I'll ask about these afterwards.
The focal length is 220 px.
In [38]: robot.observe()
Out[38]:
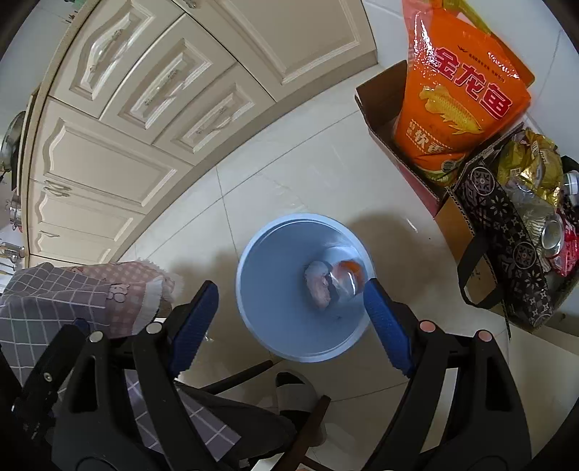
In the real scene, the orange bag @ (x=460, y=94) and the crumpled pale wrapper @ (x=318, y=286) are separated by 530 mm, point to point.
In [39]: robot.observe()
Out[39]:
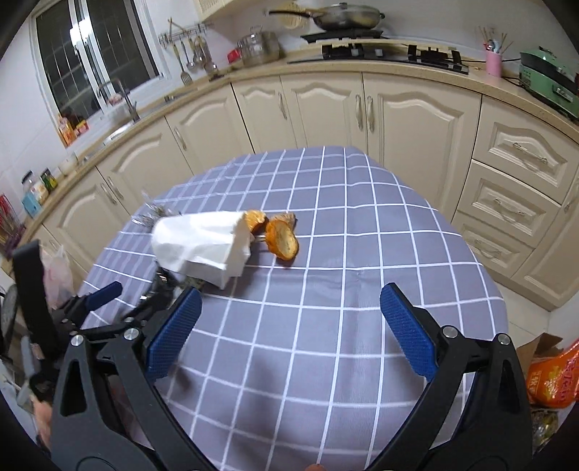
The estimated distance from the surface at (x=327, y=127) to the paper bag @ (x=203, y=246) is 865 mm.
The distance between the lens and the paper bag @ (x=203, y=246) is 180 mm.
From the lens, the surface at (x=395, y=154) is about 750 mm away.
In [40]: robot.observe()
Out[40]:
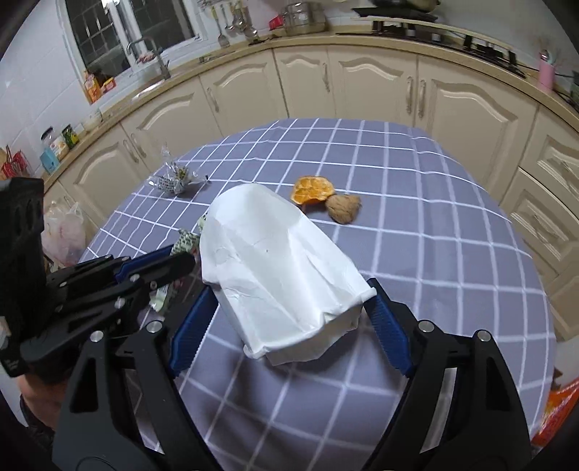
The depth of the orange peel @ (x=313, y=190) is 192 mm.
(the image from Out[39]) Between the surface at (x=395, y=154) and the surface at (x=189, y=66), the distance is 1617 mm.
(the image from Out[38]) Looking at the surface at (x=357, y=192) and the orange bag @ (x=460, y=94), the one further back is the surface at (x=357, y=192).
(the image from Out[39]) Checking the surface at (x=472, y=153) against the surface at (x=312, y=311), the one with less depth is the surface at (x=312, y=311).
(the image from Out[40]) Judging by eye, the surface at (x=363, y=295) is 90 mm from the camera.
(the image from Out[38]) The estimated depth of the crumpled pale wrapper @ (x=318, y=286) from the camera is 547 mm.
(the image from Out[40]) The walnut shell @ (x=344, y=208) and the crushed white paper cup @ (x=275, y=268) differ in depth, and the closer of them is the crushed white paper cup.
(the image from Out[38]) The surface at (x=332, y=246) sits 553 mm from the camera.
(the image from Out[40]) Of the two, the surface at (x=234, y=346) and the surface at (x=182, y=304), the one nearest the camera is the surface at (x=182, y=304).
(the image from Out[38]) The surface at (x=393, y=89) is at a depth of 468 mm.
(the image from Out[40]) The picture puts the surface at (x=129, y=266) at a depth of 133 mm.
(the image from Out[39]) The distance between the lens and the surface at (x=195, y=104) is 1001 mm.
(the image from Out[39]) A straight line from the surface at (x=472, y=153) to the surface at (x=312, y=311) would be 721 mm long.
